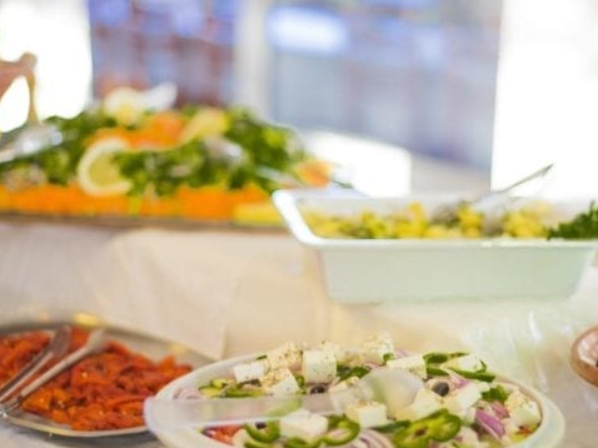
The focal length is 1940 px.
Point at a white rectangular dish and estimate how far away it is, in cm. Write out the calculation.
Pixel: (430, 257)
Endpoints: (293, 234), (581, 277)
Apparent size = √((581 - 293)² + (277 - 234)²) = 291 px
True size ≈ 27.8 cm
Distance from the camera = focal length · true size / apparent size = 1940 · 27.8 / 291 = 185.3 cm
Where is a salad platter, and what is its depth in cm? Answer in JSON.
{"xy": [114, 169], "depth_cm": 227.0}
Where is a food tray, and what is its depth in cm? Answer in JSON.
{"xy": [70, 219], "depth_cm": 220.4}
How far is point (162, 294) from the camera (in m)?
2.130
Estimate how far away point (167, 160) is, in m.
2.264
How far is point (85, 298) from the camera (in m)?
2.222
